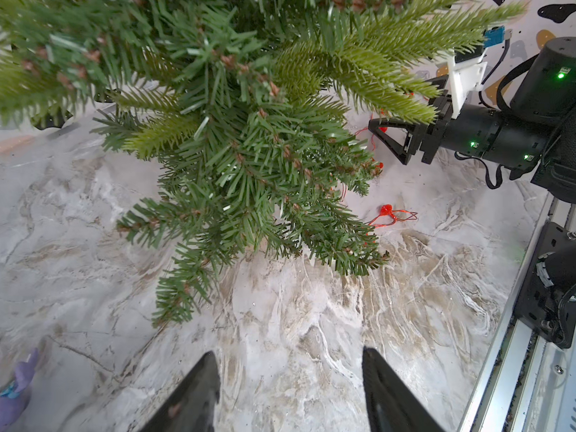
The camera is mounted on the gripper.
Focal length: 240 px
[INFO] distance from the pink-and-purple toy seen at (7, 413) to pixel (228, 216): 29 centimeters.
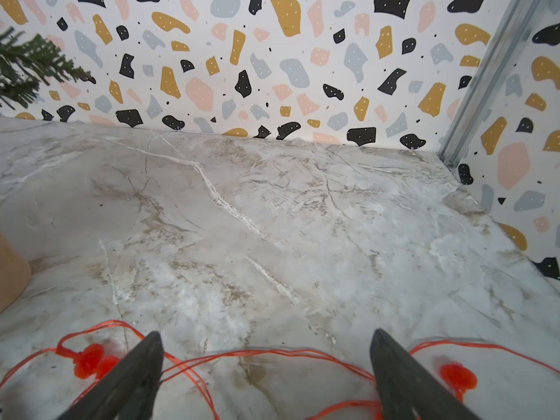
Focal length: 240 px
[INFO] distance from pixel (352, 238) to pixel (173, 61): 44 centimeters.
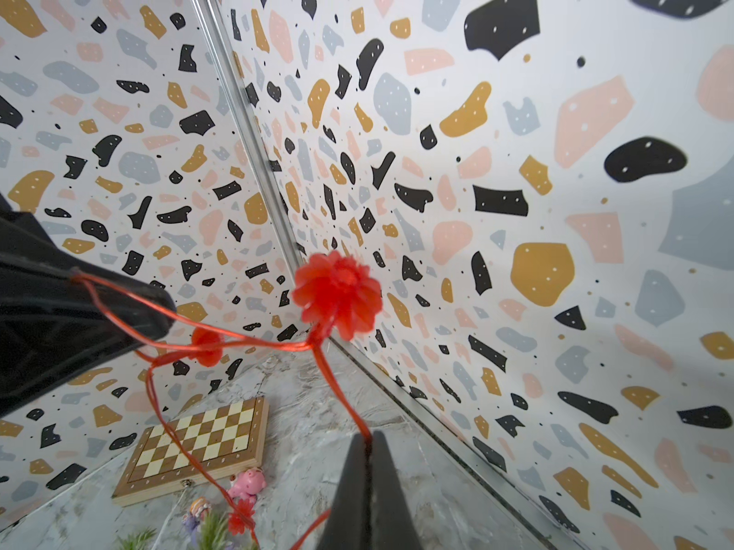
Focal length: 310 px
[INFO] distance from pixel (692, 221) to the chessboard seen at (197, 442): 70 centimeters.
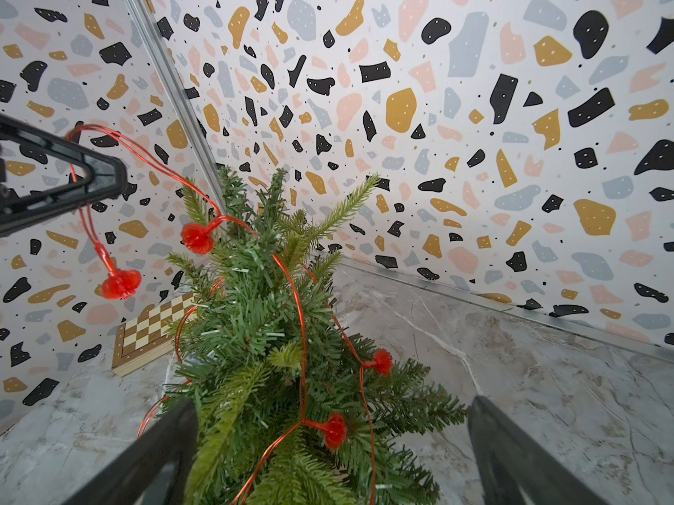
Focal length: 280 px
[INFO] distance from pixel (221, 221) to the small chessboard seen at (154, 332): 55 centimeters.
